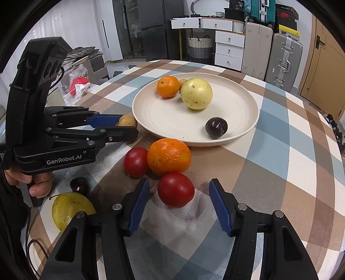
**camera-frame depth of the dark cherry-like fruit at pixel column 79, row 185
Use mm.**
119 mm

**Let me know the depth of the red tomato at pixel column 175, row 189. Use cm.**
10.2 cm

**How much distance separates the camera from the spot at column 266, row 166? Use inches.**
5.6 in

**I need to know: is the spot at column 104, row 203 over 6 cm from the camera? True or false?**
true

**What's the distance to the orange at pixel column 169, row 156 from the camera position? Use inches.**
4.5 in

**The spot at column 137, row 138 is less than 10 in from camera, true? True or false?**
true

